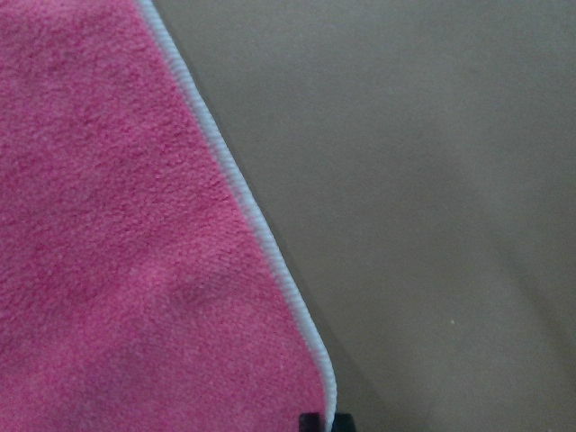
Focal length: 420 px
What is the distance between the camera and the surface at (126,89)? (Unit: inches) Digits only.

6.5

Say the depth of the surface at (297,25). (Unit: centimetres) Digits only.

16.2

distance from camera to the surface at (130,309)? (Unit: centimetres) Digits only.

16.2

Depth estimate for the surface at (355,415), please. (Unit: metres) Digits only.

0.162

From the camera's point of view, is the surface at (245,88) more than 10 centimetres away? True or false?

True

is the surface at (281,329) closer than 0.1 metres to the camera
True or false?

False

